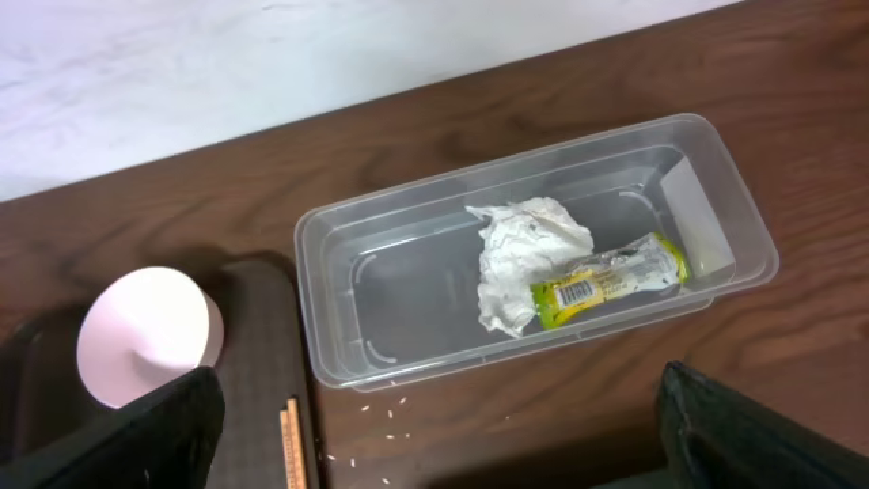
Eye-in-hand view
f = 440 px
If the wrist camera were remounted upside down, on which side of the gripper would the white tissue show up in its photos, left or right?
left

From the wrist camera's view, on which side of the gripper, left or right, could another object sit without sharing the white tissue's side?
left

